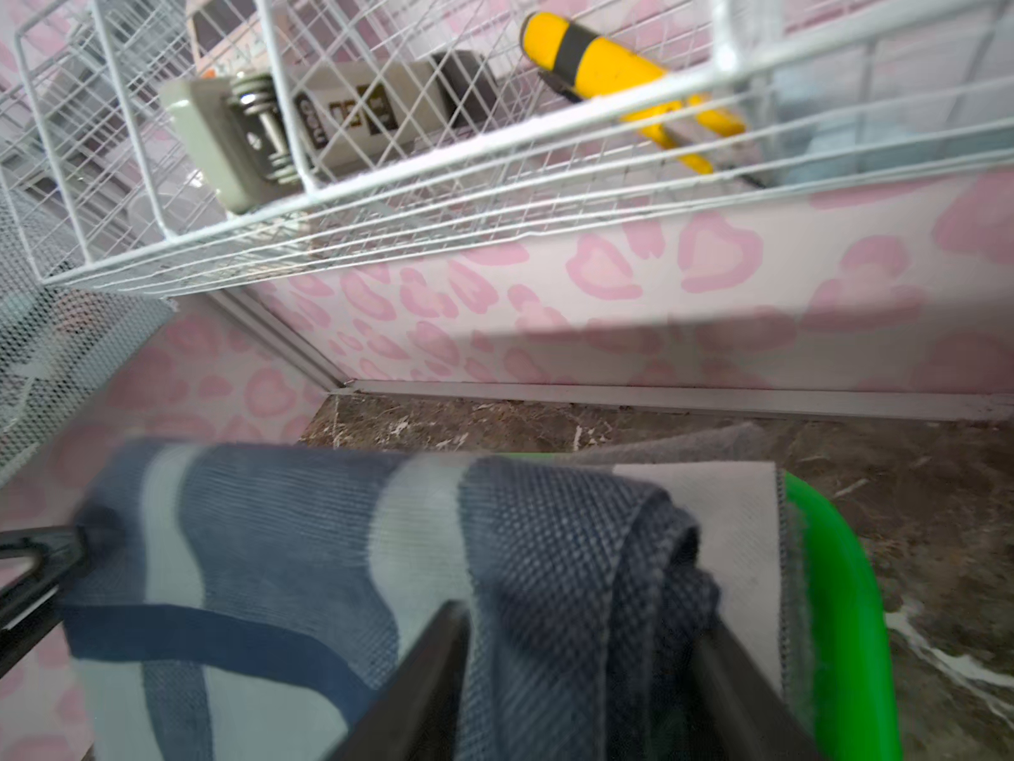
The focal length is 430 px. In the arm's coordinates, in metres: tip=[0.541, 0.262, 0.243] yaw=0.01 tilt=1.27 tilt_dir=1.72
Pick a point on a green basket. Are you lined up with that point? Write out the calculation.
Green basket: at (852, 685)
Going straight down, the gripper lands at: (736, 750)
Gap right in the picture ≈ 0.061 m
Gap up in the picture ≈ 0.007 m
Picture right, in the arm's axes = (cos(yaw), sin(yaw)) = (cos(0.01), sin(0.01)) = (1.000, 0.010)
Picture up, in the arm's axes = (-sin(yaw), cos(yaw)) = (-0.010, 1.000)
Move = gap right · picture right + gap up · picture up = 0.061 · (1.000, 0.010) + 0.007 · (-0.010, 1.000) = (0.061, 0.008) m
Target = tip + move = (0.541, 0.262) + (0.061, 0.008) = (0.602, 0.270) m
Length of the move = √(0.061² + 0.008²) = 0.062 m
Lined up (within 0.02 m)? 0.062 ≥ 0.02, so no
